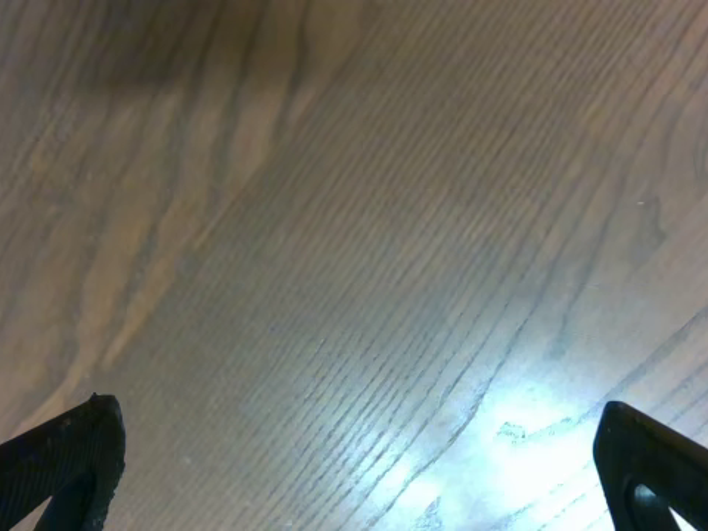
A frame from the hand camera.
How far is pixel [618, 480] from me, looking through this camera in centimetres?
8.8 cm
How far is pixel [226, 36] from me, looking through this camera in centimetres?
22.0 cm
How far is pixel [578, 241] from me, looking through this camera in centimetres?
23.8 cm
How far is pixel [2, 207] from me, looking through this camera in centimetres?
23.0 cm
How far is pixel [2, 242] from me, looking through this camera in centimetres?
23.3 cm
